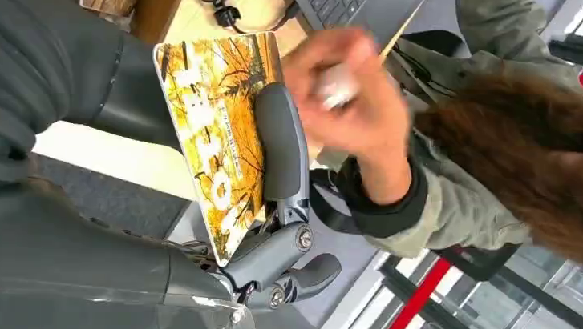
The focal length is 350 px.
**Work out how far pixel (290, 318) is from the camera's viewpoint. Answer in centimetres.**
122.3

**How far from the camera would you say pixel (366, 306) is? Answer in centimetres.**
354.1

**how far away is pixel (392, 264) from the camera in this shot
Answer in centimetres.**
361.5

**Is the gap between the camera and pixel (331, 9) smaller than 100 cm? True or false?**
true

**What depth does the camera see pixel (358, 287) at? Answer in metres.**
3.392

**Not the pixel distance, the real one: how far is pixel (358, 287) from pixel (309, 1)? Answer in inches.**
131.7

